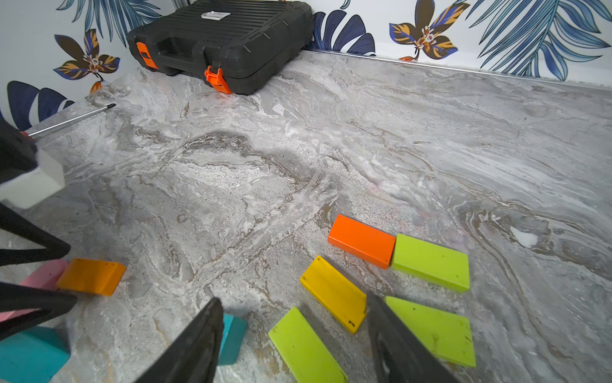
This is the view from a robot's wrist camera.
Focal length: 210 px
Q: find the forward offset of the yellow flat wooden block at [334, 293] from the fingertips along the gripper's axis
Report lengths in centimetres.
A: 6.8
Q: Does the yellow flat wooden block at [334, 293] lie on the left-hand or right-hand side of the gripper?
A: right
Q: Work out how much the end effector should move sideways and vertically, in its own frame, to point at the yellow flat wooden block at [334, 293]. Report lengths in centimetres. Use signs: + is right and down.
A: 3.2, 7.4
